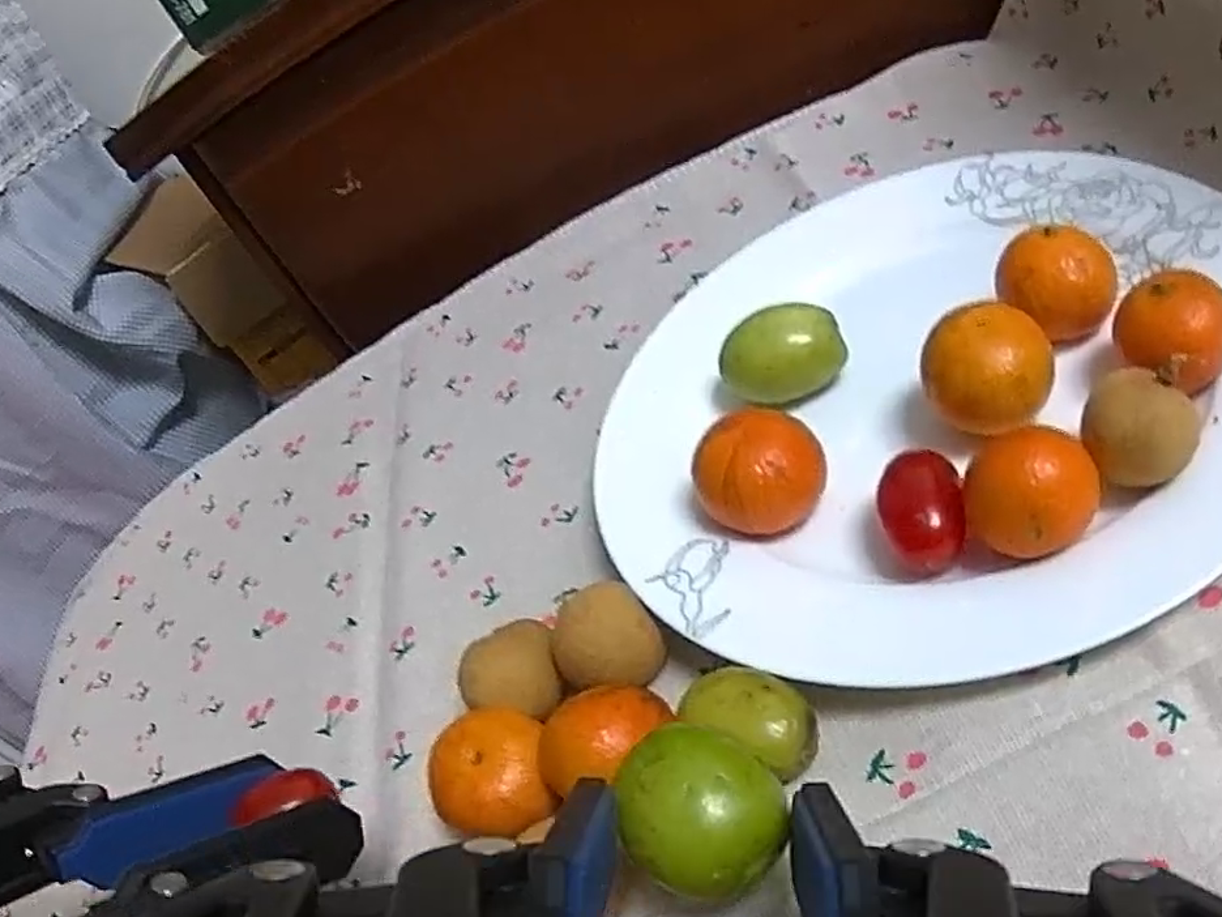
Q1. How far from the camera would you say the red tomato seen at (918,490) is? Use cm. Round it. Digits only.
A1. 21

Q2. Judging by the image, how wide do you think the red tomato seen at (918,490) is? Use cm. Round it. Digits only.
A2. 2

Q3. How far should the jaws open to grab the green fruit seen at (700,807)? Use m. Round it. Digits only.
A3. 0.03

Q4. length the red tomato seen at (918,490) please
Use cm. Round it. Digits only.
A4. 3

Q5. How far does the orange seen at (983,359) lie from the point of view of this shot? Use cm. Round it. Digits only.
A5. 22

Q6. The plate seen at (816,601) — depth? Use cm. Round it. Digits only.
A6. 22

